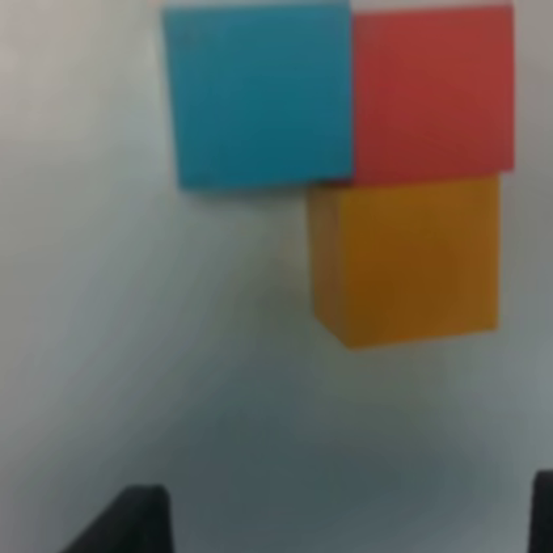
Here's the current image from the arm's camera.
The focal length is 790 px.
the blue cube at (260, 92) left-right relation to gripper	left
remaining TCP advance to the blue cube at (260, 92)	0.075 meters
required vertical fingertip shift to the blue cube at (260, 92), wrist frame	up by 0.054 meters
